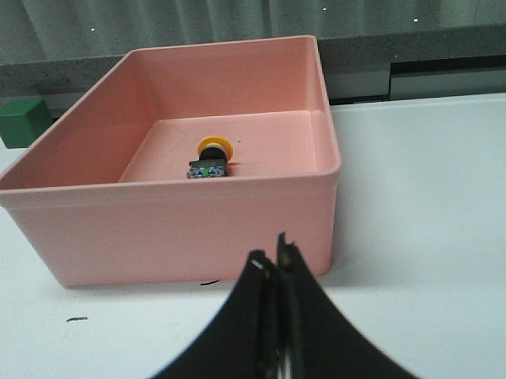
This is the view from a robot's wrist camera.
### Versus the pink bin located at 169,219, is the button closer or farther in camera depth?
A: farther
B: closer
A: farther

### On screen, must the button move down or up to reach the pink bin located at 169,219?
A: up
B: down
B: down

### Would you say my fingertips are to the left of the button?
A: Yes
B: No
B: No

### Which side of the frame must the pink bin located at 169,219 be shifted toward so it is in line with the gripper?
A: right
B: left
A: right

